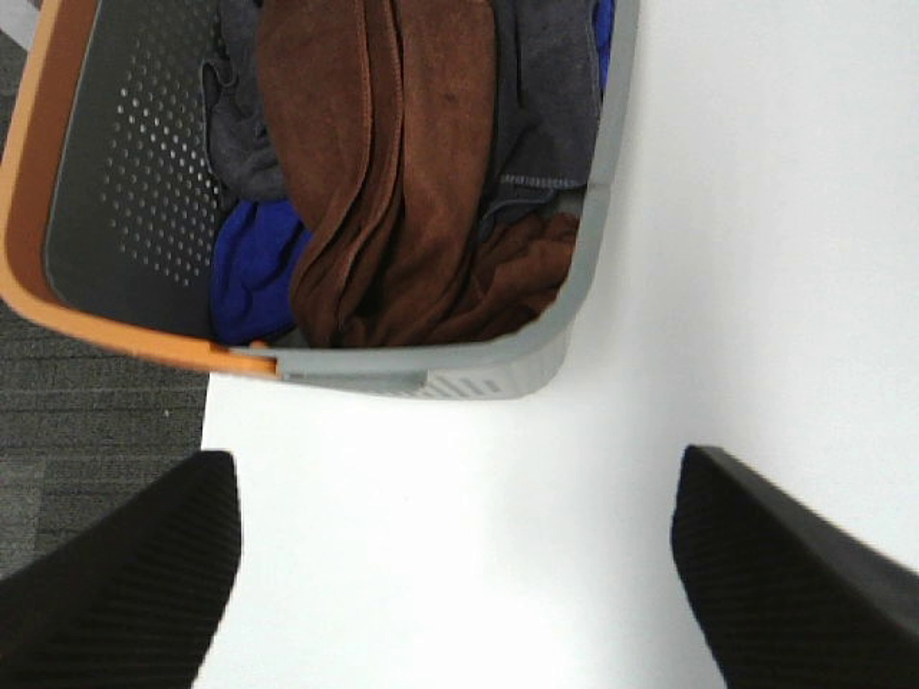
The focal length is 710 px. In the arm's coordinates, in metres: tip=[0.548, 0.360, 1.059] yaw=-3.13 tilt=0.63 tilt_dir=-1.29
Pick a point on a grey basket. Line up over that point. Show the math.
Grey basket: pixel (575, 273)
Going straight down, the gripper lands at: (548, 488)
Offset right in the image ≈ 0.021 m
Offset up in the image ≈ 0.081 m
Image right, in the arm's axes = (cos(yaw), sin(yaw)) = (cos(-3.13), sin(-3.13)) = (-1.000, -0.012)
Image up, in the arm's axes = (-sin(yaw), cos(yaw)) = (0.012, -1.000)
Move = offset right * image right + offset up * image up = 0.021 * (-1.000, -0.012) + 0.081 * (0.012, -1.000) = (-0.020, -0.081) m
Target = tip + move = (0.548, 0.360) + (-0.020, -0.081) = (0.528, 0.279) m
Length of the move = sqrt((-0.020)^2 + (-0.081)^2) = 0.083 m
Lined up before moving (within 0.02 m)? 0.083 >= 0.02, so no
